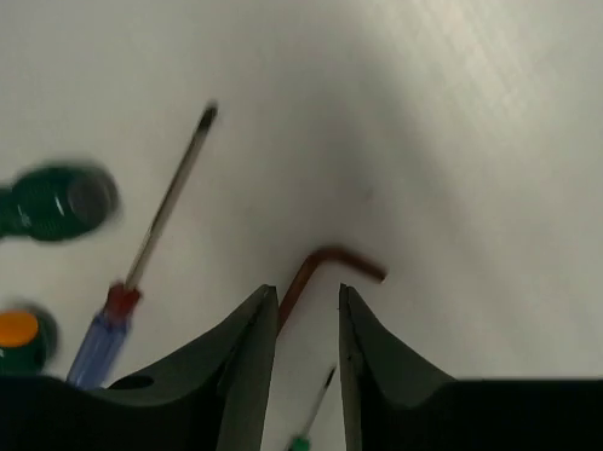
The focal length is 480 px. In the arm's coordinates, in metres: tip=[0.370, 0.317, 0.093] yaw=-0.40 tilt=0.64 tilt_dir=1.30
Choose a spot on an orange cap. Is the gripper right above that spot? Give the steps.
Orange cap: pixel (13, 329)
Where the gripper would land: (329, 239)
Offset right in the image ≈ -0.157 m
Offset up in the image ≈ -0.048 m
Image right, in the arm's axes = (cos(yaw), sin(yaw)) = (cos(-0.40), sin(-0.40)) = (0.921, -0.389)
Image up, in the arm's axes = (-sin(yaw), cos(yaw)) = (0.389, 0.921)
Move = offset right * image right + offset up * image up = -0.157 * (0.921, -0.389) + (-0.048) * (0.389, 0.921) = (-0.163, 0.017) m
Target = tip + move = (0.370, 0.317) + (-0.163, 0.017) = (0.207, 0.334) m
Distance to move = sqrt((-0.163)^2 + 0.017^2) = 0.164 m
Lined up (within 0.02 m)? 0.164 >= 0.02, so no
